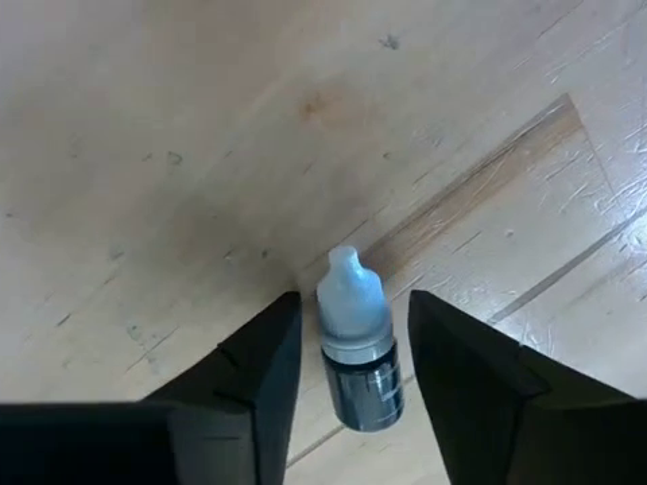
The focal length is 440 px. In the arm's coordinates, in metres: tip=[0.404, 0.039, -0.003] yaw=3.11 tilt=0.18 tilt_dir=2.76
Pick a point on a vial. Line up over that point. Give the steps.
Vial: pixel (359, 342)
Where the gripper would land: (365, 315)
Error right in the image: about -0.004 m
Error up in the image: about 0.000 m
Image right, in the arm's axes = (cos(yaw), sin(yaw)) = (cos(3.11), sin(3.11)) = (-1.000, 0.032)
Image up, in the arm's axes = (-sin(yaw), cos(yaw)) = (-0.032, -1.000)
Move = error right * image right + error up * image up = -0.004 * (-1.000, 0.032) + 0.000 * (-0.032, -1.000) = (0.004, 0.000) m
New position = tip + move = (0.404, 0.039) + (0.004, 0.000) = (0.408, 0.039) m
Distance to move = sqrt(0.004^2 + 0.000^2) = 0.004 m
Lined up to begin with (within 0.02 m)? 0.004 < 0.02, so yes
